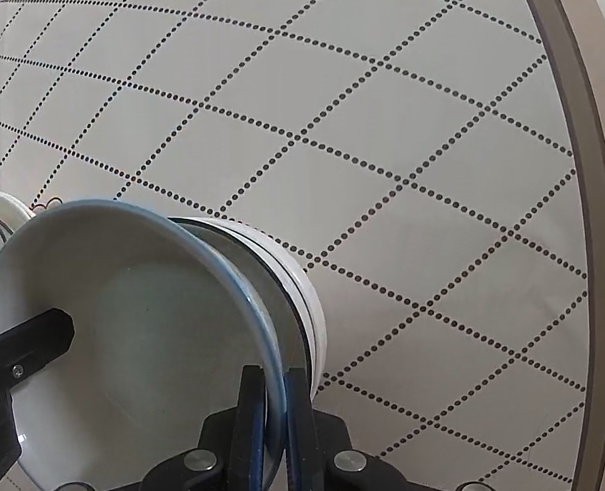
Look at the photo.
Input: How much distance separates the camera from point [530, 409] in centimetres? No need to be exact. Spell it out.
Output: twenty centimetres
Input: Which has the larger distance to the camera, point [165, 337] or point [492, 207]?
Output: point [492, 207]
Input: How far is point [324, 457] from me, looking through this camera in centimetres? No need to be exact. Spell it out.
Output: eight centimetres
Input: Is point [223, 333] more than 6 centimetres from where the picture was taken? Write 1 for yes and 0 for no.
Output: 1
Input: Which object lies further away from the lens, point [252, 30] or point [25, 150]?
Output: point [25, 150]
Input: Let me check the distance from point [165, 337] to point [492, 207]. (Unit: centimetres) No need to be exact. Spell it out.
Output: seventeen centimetres
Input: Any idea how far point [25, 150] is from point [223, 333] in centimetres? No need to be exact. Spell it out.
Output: twenty-four centimetres
